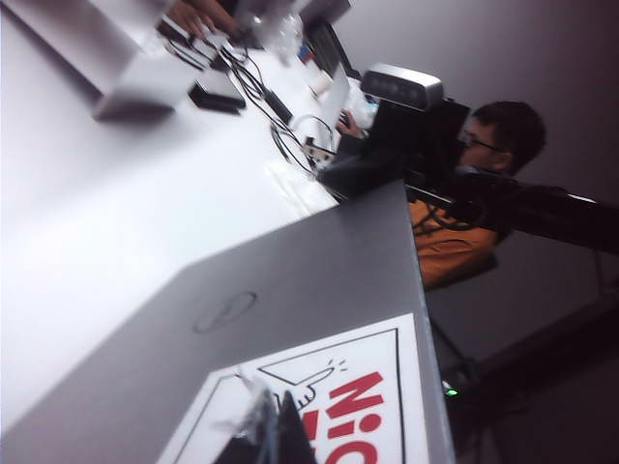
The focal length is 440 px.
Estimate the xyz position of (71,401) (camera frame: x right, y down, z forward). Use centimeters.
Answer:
(-13.2, 9.0, 23.6)

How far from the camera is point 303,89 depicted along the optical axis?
62.50 inches

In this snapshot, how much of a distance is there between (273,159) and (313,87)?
3.131ft

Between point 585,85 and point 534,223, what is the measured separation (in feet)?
6.713

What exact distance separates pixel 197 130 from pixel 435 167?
39.2 cm

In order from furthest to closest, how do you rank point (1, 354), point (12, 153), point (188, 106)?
point (188, 106) → point (12, 153) → point (1, 354)

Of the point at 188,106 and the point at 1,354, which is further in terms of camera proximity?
the point at 188,106

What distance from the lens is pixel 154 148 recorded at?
536mm

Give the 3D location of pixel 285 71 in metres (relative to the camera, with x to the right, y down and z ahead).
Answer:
(-0.110, -0.561, 1.521)

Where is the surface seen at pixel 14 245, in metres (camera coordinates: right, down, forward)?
(-0.212, 0.008, 0.309)

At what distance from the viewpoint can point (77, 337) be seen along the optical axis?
30.5 centimetres

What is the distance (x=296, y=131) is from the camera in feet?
3.654

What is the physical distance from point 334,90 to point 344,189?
0.957 m

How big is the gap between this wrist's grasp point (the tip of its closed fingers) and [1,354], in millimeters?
242

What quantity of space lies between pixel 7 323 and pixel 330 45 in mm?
2330

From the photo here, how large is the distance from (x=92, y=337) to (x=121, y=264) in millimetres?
81

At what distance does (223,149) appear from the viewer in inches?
27.68

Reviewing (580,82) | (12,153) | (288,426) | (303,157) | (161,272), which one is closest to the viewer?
(288,426)

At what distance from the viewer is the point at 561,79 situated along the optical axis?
2116mm

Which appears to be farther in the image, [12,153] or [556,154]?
[556,154]

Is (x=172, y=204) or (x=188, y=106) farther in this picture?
(x=188, y=106)

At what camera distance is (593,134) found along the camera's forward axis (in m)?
2.094

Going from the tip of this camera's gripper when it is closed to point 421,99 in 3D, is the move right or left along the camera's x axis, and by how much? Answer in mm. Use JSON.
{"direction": "right", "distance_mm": 93}

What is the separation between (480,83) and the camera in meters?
2.254

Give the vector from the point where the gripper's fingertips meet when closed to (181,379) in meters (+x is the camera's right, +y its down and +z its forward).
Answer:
(-0.051, 0.027, 0.101)

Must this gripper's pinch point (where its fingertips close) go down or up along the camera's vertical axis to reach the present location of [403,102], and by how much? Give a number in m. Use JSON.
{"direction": "up", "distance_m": 0.147}

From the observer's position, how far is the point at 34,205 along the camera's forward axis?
343mm
